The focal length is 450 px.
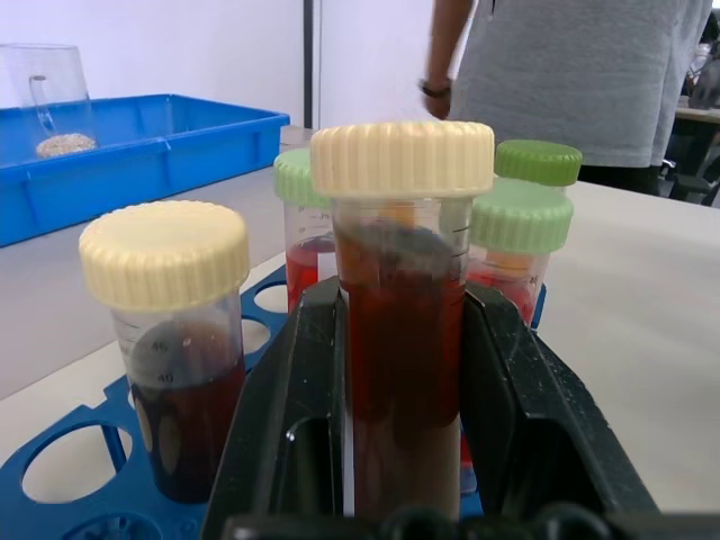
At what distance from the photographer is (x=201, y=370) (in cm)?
11.2

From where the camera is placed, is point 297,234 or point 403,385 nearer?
point 403,385

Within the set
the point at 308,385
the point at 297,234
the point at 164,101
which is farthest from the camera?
the point at 164,101

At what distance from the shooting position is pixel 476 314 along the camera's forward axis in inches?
3.02

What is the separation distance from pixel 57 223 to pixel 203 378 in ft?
1.03

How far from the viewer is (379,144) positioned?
67mm

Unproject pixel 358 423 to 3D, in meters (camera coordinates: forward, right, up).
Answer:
(0.086, 0.000, -0.029)

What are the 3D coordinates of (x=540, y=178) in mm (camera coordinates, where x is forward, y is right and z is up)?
(177, 72, 37)

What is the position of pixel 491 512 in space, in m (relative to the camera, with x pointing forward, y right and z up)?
(0.067, 0.020, -0.037)

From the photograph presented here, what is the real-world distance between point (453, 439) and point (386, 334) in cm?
2.9

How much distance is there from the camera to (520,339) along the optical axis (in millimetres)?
70

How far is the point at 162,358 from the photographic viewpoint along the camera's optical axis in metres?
0.11

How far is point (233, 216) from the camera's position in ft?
0.38

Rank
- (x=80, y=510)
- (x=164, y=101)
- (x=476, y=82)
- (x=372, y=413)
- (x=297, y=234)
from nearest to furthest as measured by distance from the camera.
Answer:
(x=372, y=413) → (x=80, y=510) → (x=297, y=234) → (x=164, y=101) → (x=476, y=82)

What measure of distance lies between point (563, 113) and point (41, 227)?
0.73 metres

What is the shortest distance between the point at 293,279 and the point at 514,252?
0.08 m

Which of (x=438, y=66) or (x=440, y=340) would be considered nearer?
(x=440, y=340)

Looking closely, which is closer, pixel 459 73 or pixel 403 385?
pixel 403 385

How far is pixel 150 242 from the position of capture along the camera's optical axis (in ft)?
0.33

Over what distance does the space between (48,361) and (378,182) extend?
233 mm

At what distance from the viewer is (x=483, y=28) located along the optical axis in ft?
2.49

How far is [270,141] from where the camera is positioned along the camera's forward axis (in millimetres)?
517
